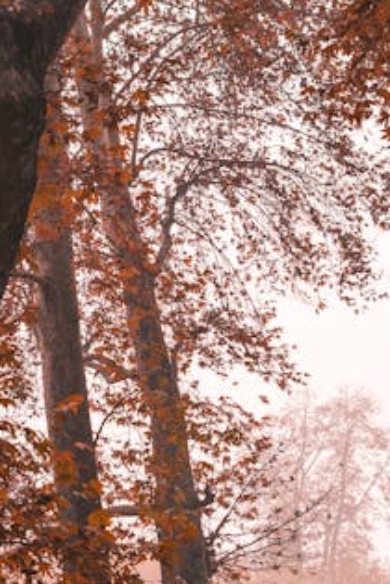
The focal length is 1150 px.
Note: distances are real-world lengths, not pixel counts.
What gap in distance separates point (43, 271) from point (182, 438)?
3760mm

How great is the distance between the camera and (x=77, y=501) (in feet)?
52.6

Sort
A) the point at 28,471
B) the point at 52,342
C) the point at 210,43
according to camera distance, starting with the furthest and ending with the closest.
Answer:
the point at 210,43, the point at 52,342, the point at 28,471

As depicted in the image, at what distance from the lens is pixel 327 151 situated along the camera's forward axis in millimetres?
20108

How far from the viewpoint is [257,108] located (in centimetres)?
2054

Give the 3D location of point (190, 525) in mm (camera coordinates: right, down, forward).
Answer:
(-43, 2067, 10060)

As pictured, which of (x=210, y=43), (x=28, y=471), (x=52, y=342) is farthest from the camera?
(x=210, y=43)

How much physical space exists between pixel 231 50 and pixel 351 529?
39.5 m

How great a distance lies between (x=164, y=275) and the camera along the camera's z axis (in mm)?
19145

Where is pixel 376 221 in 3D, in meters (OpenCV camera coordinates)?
(3.18, -1.23, 20.25)

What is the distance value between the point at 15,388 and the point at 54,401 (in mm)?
4947

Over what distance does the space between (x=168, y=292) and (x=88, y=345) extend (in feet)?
5.76

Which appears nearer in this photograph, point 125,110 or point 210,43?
point 125,110

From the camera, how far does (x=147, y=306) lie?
748 inches

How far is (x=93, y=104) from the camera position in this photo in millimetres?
11158

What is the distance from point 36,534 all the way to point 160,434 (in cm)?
1025

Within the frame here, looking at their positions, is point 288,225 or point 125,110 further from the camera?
point 288,225

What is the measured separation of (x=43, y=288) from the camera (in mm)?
16207

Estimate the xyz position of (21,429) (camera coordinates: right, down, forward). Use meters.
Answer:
(-1.55, 1.23, 10.29)

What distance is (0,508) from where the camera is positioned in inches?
391

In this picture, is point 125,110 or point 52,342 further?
point 52,342

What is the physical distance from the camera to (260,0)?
14.9 metres

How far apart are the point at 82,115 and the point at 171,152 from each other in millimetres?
2230
